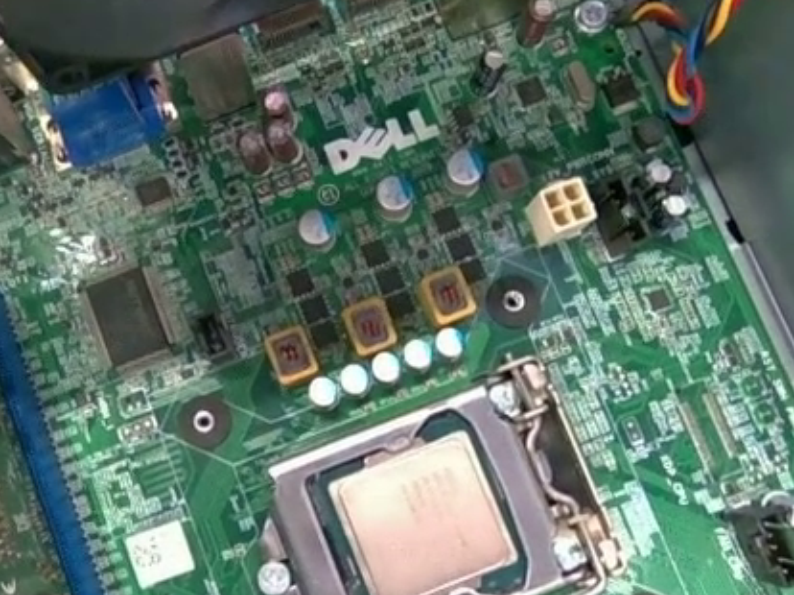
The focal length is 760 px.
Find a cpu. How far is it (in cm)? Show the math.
Position in the image: (428, 521)
Endpoints: (395, 455), (450, 588)
Apparent span = √((450 - 395)² + (588 - 455)²) = 144 px
Physical span ≈ 3.0 cm
Distance = focal length · physical span / apparent span = 760 · 3.0 / 144 = 15.8 cm
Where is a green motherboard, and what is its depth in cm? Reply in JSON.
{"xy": [257, 273], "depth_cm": 17.6}
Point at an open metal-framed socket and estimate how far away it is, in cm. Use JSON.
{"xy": [300, 524], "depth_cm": 16.4}
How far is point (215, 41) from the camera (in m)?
0.149
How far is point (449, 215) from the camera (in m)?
0.175
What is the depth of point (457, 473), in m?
0.163
